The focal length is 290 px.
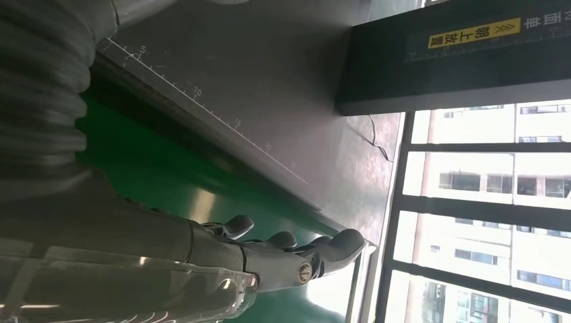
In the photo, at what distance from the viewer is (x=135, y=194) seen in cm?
27.1

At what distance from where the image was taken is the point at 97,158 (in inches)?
9.52

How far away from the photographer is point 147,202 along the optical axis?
281mm
